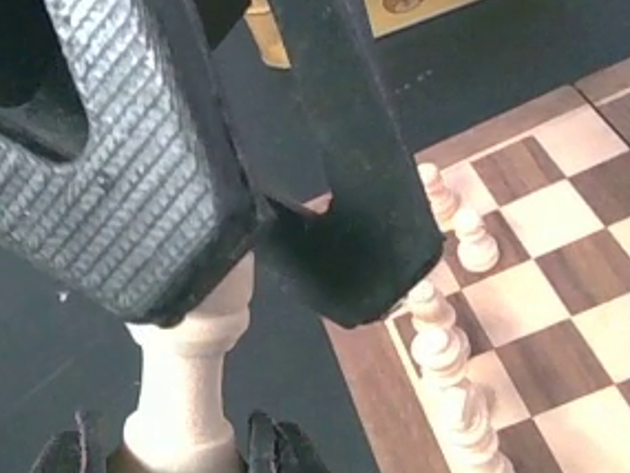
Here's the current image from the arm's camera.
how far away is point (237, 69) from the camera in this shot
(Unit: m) 0.553 m
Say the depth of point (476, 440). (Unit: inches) 10.9 in
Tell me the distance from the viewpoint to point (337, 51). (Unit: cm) 11.6 cm
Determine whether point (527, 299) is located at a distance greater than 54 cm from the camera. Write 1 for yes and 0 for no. 0
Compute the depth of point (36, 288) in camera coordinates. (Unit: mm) 484 mm
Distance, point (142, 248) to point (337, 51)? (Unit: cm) 5.3 cm
